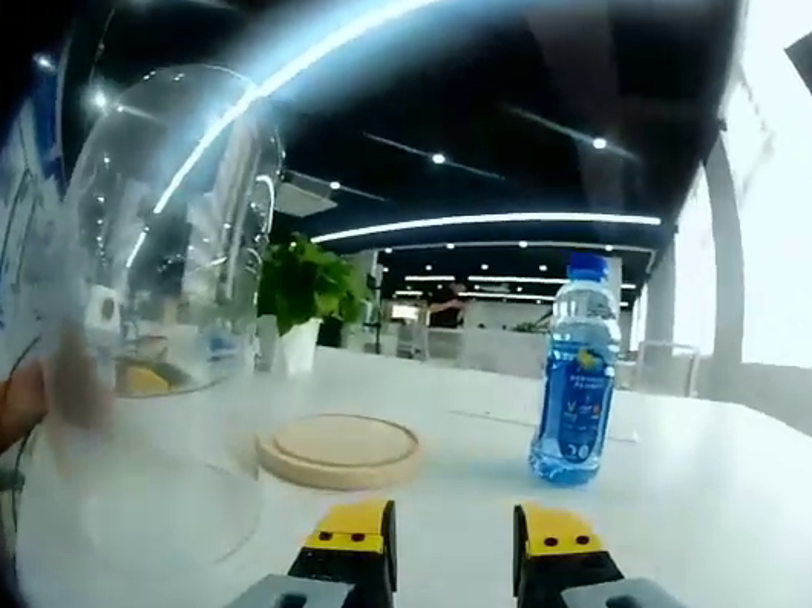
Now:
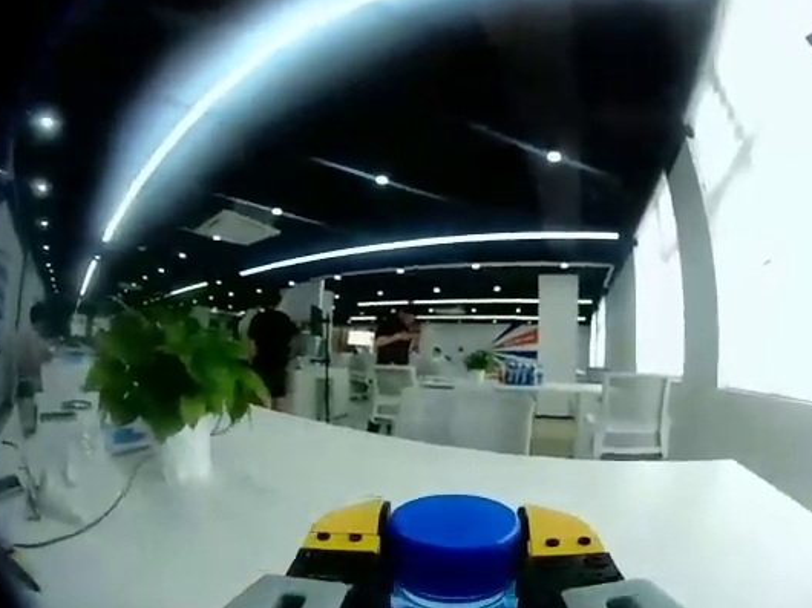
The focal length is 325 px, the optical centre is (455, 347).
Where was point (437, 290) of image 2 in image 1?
[485, 267]
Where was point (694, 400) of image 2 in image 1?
[721, 375]
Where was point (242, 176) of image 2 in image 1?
[304, 152]
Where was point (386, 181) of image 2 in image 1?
[443, 160]
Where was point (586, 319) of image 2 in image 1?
[628, 304]
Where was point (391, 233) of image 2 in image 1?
[445, 209]
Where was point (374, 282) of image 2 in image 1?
[424, 257]
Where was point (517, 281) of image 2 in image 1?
[562, 261]
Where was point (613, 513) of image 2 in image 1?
[637, 408]
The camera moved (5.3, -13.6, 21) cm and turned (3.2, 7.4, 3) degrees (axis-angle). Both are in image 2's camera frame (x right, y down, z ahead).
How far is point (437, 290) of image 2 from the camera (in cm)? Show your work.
Same point in image 1: (485, 267)
Lens distortion: small
Corrected for the turn = (485, 267) rotated by (-3.2, -7.4, -3) degrees = (439, 286)
Shift in y = 286 - 290 = -4 px, too small to triangulate
Estimated depth ~ 499.8 cm
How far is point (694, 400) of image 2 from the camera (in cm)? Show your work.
Same point in image 1: (721, 375)
Lens distortion: too large to triangulate
Estimated depth ~ 160.7 cm
